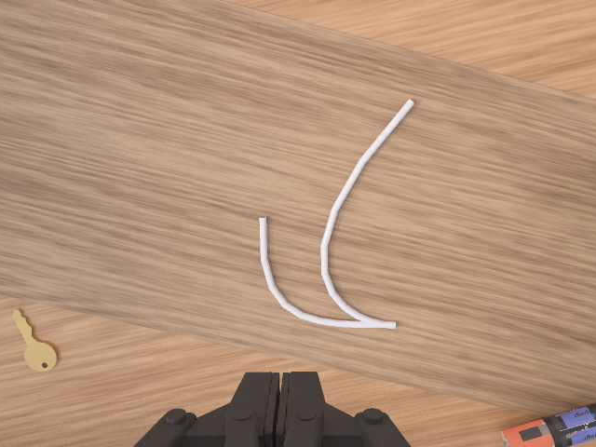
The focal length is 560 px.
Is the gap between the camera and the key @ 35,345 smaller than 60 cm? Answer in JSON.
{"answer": true}
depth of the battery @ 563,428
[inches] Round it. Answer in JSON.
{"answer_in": 15}
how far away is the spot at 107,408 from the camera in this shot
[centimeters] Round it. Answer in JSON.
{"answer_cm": 39}
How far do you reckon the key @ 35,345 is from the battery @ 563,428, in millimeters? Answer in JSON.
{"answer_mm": 355}
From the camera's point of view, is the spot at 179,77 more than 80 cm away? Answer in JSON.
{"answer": false}
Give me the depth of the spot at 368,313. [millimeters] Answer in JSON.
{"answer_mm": 371}
